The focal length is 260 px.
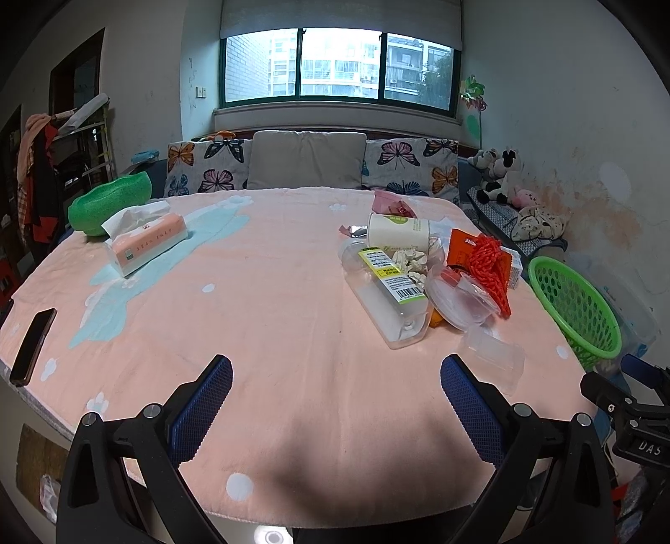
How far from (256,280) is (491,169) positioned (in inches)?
58.91

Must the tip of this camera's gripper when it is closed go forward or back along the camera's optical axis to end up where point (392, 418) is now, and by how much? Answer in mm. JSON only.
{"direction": "forward", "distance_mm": 63}

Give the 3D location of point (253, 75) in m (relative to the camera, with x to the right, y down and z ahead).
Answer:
(-0.675, -1.764, 1.553)

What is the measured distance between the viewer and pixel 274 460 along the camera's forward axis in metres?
0.160

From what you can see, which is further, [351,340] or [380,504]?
[351,340]

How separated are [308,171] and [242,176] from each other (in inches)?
13.77

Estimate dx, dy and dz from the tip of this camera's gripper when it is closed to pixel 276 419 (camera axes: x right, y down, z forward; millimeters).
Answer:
(-47, 77, 59)

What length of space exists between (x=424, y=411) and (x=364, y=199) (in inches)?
20.92

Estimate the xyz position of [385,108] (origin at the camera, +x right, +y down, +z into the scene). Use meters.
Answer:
(0.411, -1.395, 1.665)

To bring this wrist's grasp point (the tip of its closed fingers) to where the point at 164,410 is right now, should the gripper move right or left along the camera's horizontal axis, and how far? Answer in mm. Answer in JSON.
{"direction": "left", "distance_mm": 55}

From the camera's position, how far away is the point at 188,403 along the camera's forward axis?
0.070 metres

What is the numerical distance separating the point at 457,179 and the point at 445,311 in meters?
1.293

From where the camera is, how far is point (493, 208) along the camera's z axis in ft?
3.876

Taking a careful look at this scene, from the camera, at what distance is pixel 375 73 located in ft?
5.158

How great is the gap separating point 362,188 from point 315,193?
0.680m

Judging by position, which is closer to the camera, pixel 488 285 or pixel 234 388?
pixel 234 388

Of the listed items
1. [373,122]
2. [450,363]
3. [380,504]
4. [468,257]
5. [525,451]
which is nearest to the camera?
[525,451]

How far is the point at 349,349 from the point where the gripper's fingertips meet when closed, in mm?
129

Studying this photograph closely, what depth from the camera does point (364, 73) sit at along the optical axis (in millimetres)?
1582

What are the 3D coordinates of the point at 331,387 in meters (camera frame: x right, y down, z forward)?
(-0.002, 0.092, 0.219)

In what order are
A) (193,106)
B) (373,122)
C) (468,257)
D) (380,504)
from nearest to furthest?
(380,504) → (468,257) → (193,106) → (373,122)

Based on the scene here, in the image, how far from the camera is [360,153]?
1168 millimetres

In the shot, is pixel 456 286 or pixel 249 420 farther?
pixel 456 286

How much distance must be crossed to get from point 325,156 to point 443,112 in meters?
1.443

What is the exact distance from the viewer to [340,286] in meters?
0.337

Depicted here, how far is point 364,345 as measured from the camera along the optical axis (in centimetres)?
25.9

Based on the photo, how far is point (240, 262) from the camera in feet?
1.235
